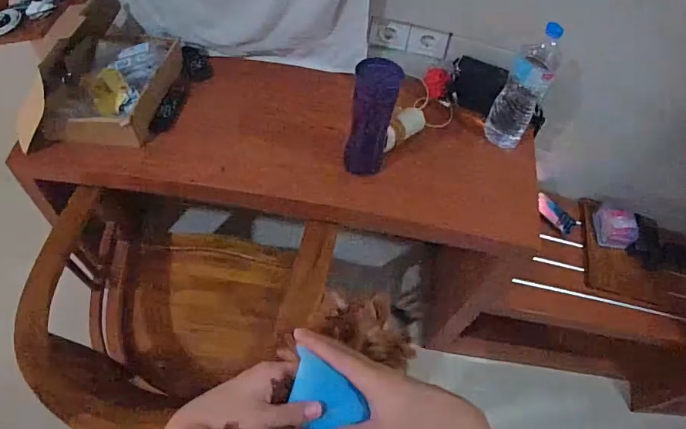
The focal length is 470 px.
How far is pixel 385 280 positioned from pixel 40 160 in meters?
1.047

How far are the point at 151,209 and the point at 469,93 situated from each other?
0.821 meters

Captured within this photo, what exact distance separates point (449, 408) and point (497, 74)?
2.636ft

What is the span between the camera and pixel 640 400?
1233 mm

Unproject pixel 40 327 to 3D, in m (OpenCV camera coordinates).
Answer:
(-0.520, 0.170, 0.671)

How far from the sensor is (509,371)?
1.361 metres

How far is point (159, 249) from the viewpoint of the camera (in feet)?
3.665

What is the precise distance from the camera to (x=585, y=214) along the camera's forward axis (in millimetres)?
1209

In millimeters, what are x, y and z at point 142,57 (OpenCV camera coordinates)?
(-425, -352, 918)

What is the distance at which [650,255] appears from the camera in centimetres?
117.0

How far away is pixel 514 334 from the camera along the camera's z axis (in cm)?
117.4

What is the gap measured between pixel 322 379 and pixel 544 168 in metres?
1.038

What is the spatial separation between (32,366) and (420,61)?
948mm

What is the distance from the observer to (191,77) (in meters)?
0.987

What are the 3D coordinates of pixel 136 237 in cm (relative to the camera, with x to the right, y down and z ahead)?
(-51.8, 4.1, 111.0)

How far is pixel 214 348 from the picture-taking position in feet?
3.413

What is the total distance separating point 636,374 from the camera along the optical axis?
118.7cm
